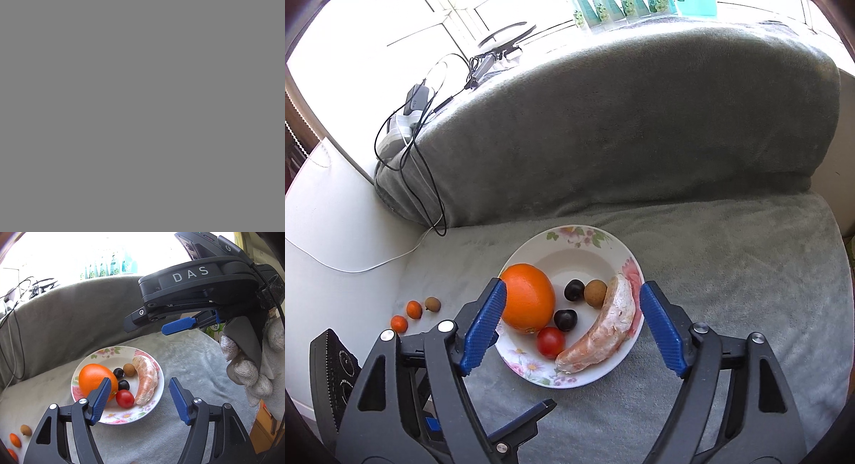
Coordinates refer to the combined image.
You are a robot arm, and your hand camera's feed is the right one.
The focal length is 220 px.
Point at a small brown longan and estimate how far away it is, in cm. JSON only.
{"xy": [595, 293], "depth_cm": 21.1}
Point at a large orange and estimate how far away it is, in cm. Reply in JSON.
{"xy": [529, 298], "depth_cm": 19.7}
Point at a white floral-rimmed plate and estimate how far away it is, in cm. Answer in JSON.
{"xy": [570, 234], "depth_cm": 25.8}
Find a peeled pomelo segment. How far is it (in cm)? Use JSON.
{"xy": [605, 330], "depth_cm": 16.4}
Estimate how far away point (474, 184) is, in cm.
31.6
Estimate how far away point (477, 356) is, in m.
0.070
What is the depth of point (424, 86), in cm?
30.9
